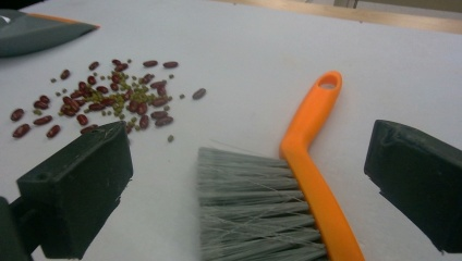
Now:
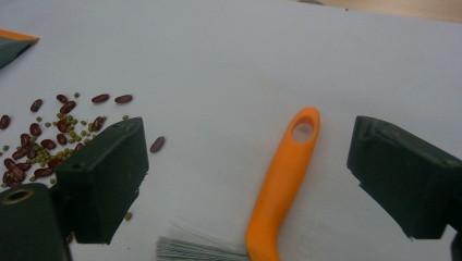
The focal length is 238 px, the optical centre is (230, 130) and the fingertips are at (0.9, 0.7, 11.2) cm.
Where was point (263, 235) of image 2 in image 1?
[296, 143]
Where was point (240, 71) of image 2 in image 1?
[270, 53]
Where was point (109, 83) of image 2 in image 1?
[158, 54]
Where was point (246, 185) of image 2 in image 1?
[277, 122]
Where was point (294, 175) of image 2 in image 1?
[322, 109]
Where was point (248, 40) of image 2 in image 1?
[278, 36]
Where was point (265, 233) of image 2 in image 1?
[298, 142]
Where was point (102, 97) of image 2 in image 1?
[152, 62]
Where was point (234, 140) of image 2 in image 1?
[266, 94]
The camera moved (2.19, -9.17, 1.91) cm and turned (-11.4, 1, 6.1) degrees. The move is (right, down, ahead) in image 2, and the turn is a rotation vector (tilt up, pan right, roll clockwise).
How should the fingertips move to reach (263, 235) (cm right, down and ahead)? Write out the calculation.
In image 1: (296, 143)
Lens distortion: small
With the camera's turn undone = (296, 143) rotated by (11.4, -1, -6.1) degrees = (291, 89)
Parallax in y = 89 - 235 = -146 px
Pixels from centre = 89 - 130 = -41 px
Depth = (focal length * move down - pixels from centre * move ahead) / parallax = (238 * (-9.17) - (-41) * 1.91) / (-146) = (-2182.46 - (-78.31)) / (-146) = -2104.15 / (-146) = 14.4 cm
Right of the camera = (x - centre x) * depth / focal length = (263 - 230) * 14.4 / 238 = 2.0 cm
Down from the camera = (y - centre y) * depth / focal length = (235 - 130) * 14.4 / 238 = 6.4 cm
From the fingertips = (right, down, depth) - fingertips = (2.0, 6.4, 14.4) - (0.9, 0.7, 11.2) = (1.1, 5.7, 3.2) cm
Would closing now pinch that exact spot? no
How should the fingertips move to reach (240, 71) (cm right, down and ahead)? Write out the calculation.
In image 1: (270, 53)
Lens distortion: small
With the camera's turn undone = (270, 53) rotated by (11.4, -1, -6.1) degrees = (257, -7)
Parallax in y = -7 - 71 = -78 px
Pixels from centre = -7 - 130 = -137 px
Depth = (focal length * move down - pixels from centre * move ahead) / parallax = (238 * (-9.17) - (-137) * 1.91) / (-78) = (-2182.46 - (-261.67)) / (-78) = -1920.79 / (-78) = 24.6 cm
Right of the camera = (x - centre x) * depth / focal length = (240 - 230) * 24.6 / 238 = 1.0 cm
Down from the camera = (y - centre y) * depth / focal length = (71 - 130) * 24.6 / 238 = -6.1 cm
From the fingertips = (right, down, depth) - fingertips = (1.0, -6.1, 24.6) - (0.9, 0.7, 11.2) = (0.1, -6.8, 13.4) cm
Would closing now pinch that exact spot? no
